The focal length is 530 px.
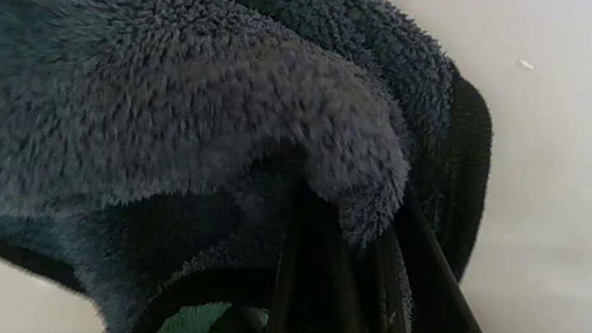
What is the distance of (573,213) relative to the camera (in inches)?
5.32

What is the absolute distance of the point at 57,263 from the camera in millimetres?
148

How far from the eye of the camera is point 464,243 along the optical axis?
0.134 metres

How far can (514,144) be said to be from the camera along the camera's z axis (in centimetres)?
13.4

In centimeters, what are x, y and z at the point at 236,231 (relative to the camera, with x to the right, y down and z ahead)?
(-1.5, 1.6, 13.3)

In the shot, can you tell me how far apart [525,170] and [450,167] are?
0.020 m

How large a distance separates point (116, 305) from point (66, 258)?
0.84 inches

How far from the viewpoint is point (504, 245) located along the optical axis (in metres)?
0.139

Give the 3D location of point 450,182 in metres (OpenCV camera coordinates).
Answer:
(0.039, 0.004, 0.134)

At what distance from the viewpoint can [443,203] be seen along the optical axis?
0.440ft

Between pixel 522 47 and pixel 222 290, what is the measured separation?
9.4 centimetres

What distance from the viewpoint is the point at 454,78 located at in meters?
0.130

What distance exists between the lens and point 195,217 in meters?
0.137

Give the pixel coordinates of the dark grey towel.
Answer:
[107,95]

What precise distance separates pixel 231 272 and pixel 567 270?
8.9cm
